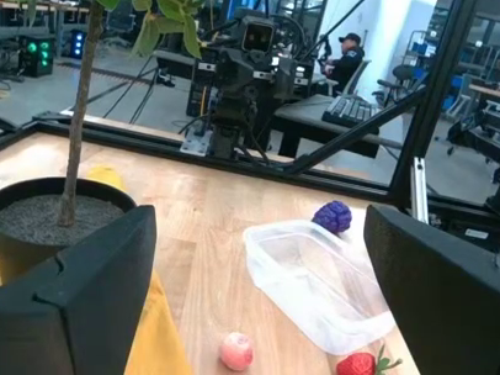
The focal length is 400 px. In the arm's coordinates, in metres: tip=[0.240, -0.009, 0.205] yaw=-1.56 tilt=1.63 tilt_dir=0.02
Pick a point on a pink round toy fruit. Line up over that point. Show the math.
Pink round toy fruit: pixel (237, 352)
Going straight down, the gripper lands: below the picture
Gap right in the picture ≈ 0.038 m
Gap up in the picture ≈ 0.172 m
Picture right, in the arm's axes = (cos(yaw), sin(yaw)) = (cos(-1.56), sin(-1.56)) = (0.011, -1.000)
Picture up, in the arm's axes = (-sin(yaw), cos(yaw)) = (1.000, 0.011)
Move = gap right × picture right + gap up × picture up = 0.038 × (0.011, -1.000) + 0.172 × (1.000, 0.011) = (0.172, -0.036) m
Target = tip + move = (0.240, -0.009) + (0.172, -0.036) = (0.412, -0.045) m
Distance to move = √(0.172² + (-0.036)²) = 0.176 m
Lined up before the move (within 0.02 m)? 0.176 ≥ 0.02, so no
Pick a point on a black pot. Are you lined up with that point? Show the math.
Black pot: pixel (20, 253)
Going straight down, the gripper lands: below the picture
Gap right in the picture ≈ -0.135 m
Gap up in the picture ≈ 0.151 m
Picture right, in the arm's axes = (cos(yaw), sin(yaw)) = (cos(-1.56), sin(-1.56)) = (0.011, -1.000)
Picture up, in the arm's axes = (-sin(yaw), cos(yaw)) = (1.000, 0.011)
Move = gap right × picture right + gap up × picture up = -0.135 × (0.011, -1.000) + 0.151 × (1.000, 0.011) = (0.150, 0.137) m
Target = tip + move = (0.240, -0.009) + (0.150, 0.137) = (0.390, 0.128) m
Distance to move = √(0.150² + 0.137²) = 0.203 m
Lined up (within 0.02 m)? 0.203 ≥ 0.02, so no
